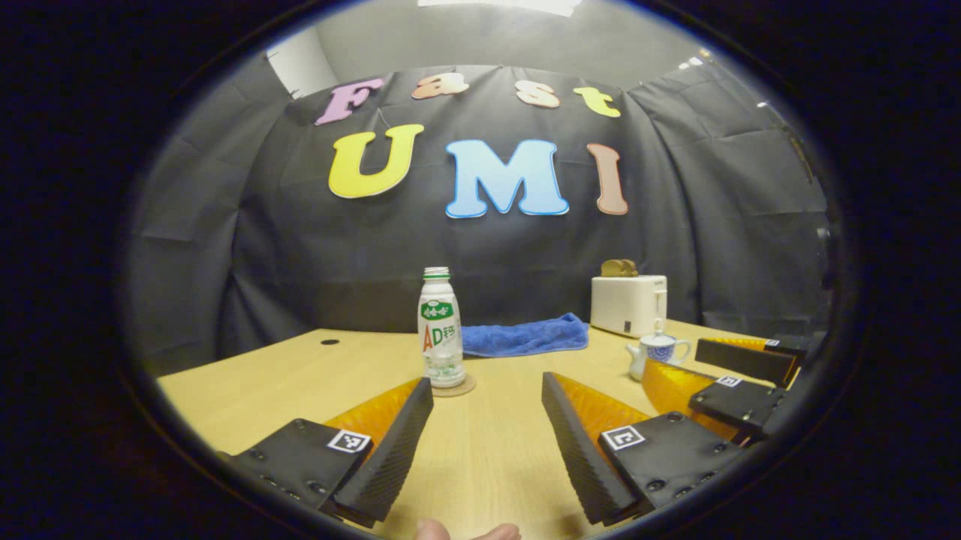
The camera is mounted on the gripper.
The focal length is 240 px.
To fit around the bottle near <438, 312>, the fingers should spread 6.3 cm.
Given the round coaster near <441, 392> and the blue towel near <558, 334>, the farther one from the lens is the blue towel.
